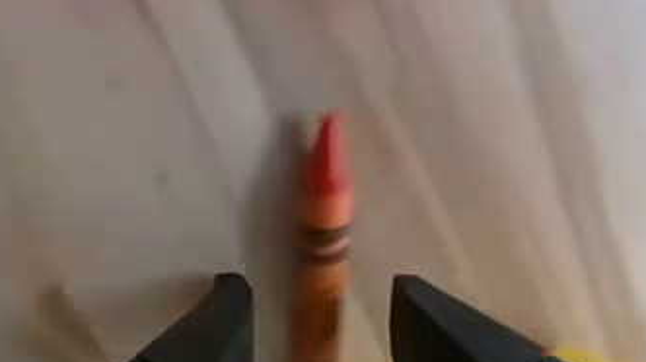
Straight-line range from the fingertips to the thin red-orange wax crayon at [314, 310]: 0.2 inches.
